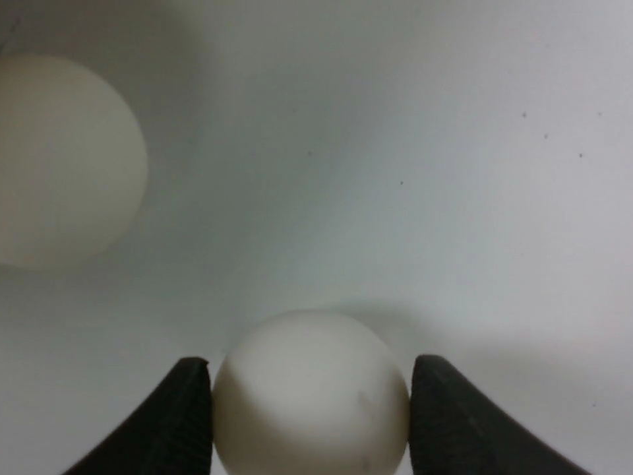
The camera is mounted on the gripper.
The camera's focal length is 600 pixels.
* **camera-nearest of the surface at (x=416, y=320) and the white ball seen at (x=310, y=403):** The white ball seen at (x=310, y=403)
